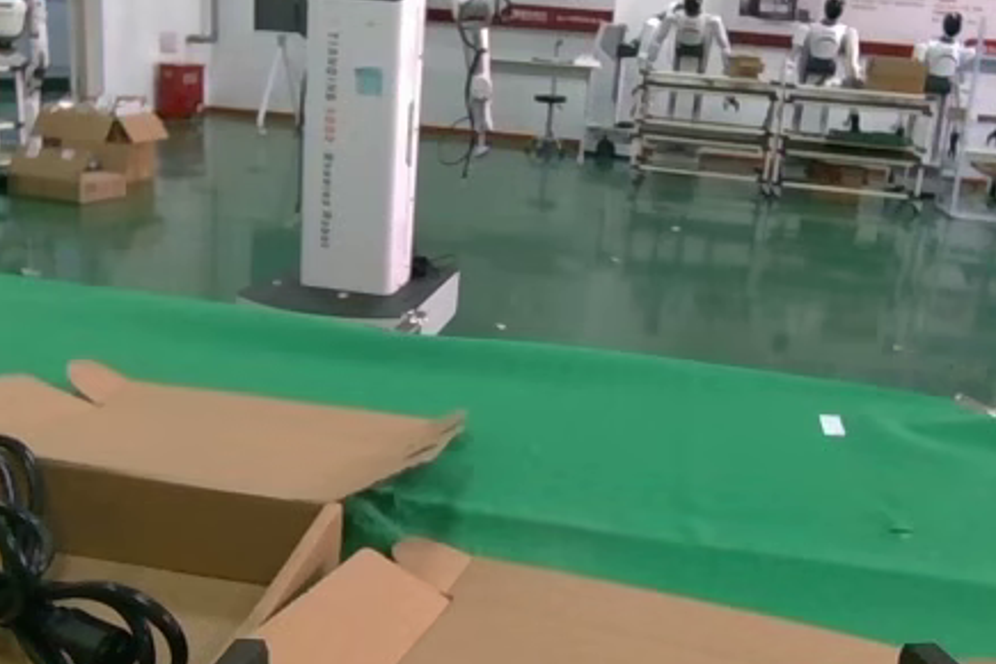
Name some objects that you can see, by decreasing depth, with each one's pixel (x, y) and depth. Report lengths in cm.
red box: [179, 95]; 675.7 cm
brown cardboard box: [884, 74]; 581.5 cm
white robot: [944, 56]; 571.7 cm
brown cardboard box: [127, 145]; 492.2 cm
brown cardboard box: [67, 175]; 460.9 cm

